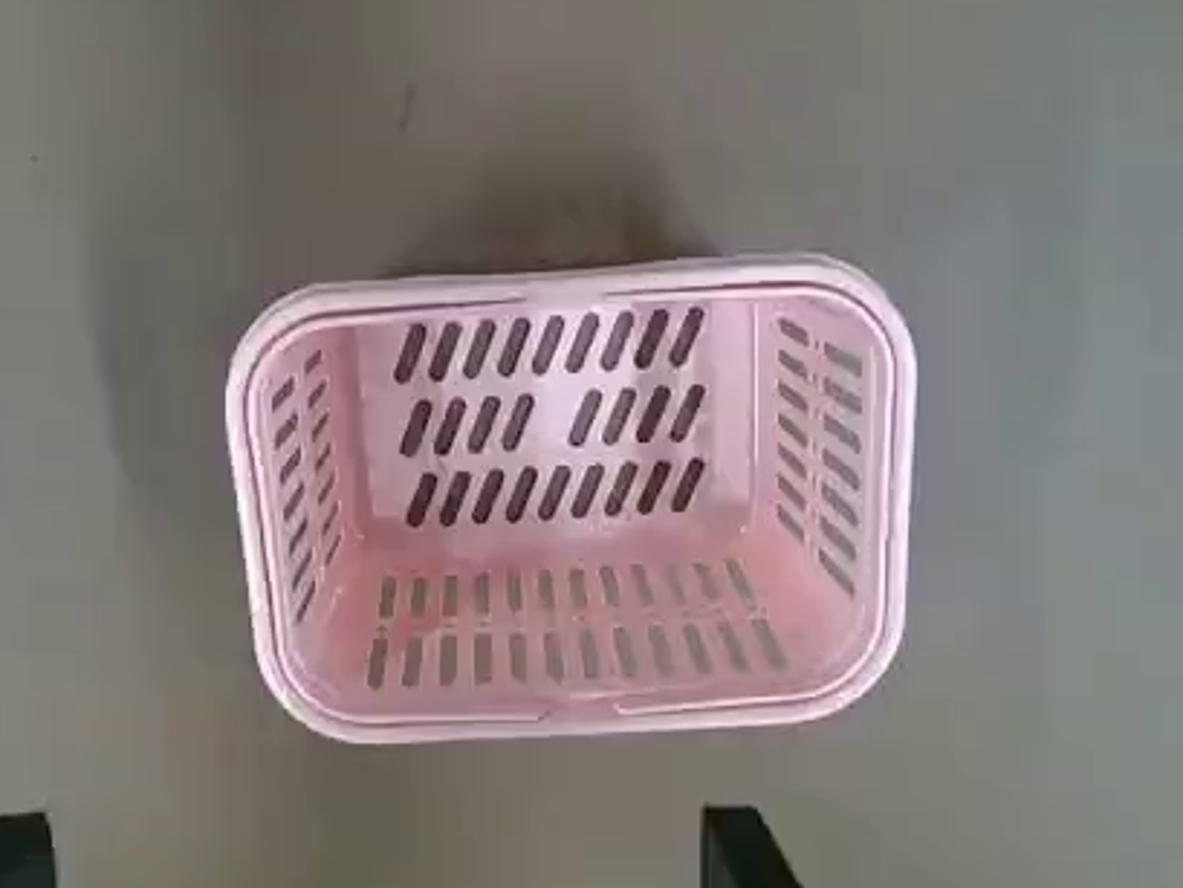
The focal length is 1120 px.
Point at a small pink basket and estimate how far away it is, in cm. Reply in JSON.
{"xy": [597, 498], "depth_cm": 61.5}
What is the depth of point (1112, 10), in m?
0.533
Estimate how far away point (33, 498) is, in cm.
62.5
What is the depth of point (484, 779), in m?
0.662
